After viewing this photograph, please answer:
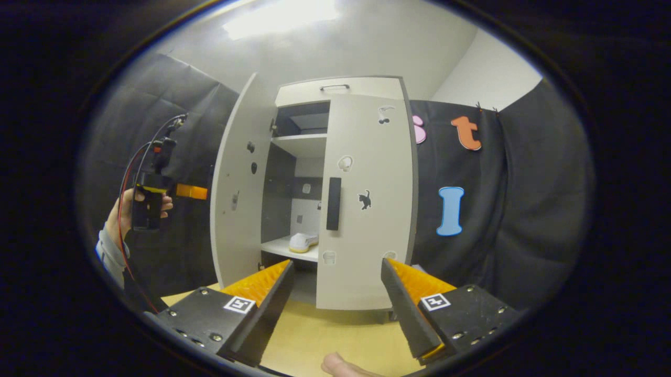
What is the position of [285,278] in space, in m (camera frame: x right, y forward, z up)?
(-0.041, 0.114, -0.079)

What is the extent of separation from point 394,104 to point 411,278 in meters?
0.547

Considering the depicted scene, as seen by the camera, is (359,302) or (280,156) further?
(280,156)

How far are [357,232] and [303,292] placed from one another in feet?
1.167

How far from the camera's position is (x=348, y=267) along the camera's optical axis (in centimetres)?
42.7

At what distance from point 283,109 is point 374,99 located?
0.374 meters

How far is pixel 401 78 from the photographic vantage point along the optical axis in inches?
18.71

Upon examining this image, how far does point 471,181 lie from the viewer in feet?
2.510

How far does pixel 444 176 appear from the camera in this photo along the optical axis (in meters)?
0.824

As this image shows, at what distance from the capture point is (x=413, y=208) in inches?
16.29

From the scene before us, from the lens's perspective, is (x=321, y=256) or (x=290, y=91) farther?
(x=290, y=91)

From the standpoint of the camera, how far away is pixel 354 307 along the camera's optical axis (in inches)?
16.03

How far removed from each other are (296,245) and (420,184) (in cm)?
75.5

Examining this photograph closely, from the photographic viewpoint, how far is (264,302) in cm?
7.2

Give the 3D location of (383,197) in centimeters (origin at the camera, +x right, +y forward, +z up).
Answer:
(12.7, 43.1, -1.6)

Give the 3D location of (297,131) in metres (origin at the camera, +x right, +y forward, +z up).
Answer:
(-0.198, 0.786, 0.356)

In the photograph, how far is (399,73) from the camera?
1505mm

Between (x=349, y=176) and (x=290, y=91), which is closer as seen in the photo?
(x=349, y=176)

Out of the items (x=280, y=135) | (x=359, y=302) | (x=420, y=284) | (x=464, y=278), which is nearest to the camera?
(x=420, y=284)

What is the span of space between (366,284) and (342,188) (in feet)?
1.065

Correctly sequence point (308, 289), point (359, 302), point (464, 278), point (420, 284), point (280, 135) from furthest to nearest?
point (464, 278), point (280, 135), point (308, 289), point (359, 302), point (420, 284)

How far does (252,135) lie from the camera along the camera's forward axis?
46.2 centimetres

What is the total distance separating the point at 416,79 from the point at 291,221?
2421 millimetres
